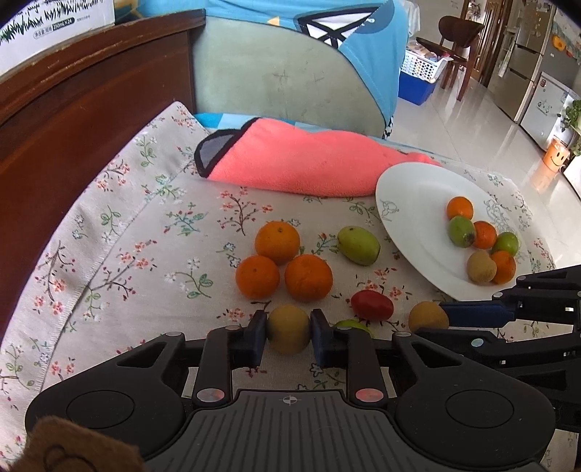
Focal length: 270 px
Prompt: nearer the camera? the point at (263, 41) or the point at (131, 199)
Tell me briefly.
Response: The point at (131, 199) is in front.

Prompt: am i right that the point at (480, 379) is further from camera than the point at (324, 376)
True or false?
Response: False

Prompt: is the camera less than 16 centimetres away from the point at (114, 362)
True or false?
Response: True

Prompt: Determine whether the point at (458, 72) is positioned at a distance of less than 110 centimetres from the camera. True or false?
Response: False

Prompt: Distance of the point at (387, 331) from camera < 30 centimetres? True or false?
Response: True

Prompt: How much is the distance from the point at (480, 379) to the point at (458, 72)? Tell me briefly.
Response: About 296.3 centimetres.

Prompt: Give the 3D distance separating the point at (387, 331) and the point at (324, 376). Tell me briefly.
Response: approx 5.7 centimetres

